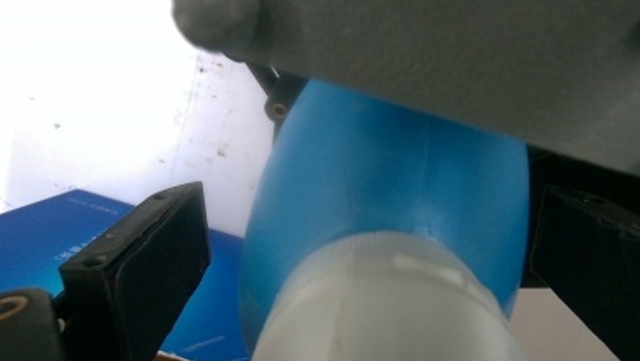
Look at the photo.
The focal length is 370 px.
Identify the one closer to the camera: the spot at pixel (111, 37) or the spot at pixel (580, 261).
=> the spot at pixel (580, 261)
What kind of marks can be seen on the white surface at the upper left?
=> Small dark specks
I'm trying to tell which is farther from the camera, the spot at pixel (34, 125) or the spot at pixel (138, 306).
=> the spot at pixel (34, 125)
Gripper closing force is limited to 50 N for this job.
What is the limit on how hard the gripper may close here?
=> 50 N
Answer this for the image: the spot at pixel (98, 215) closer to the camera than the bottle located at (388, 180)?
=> no
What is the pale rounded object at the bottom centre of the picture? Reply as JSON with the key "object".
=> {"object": "white cap"}
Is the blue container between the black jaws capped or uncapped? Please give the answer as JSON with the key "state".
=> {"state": "capped"}
